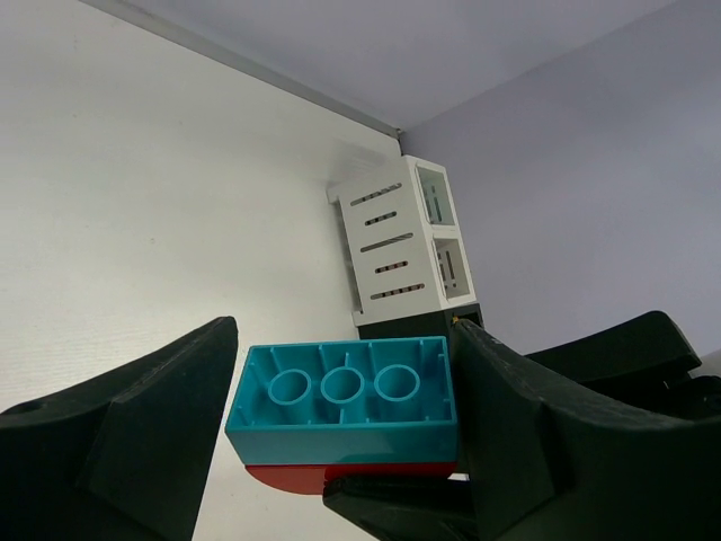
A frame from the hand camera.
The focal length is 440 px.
Forward distance along the approach axis, fingertips to the white slatted container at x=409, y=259 in centimeters?
26.7
Sideways distance, fingertips to the white slatted container in centimeters? Count right as positive.
6.7
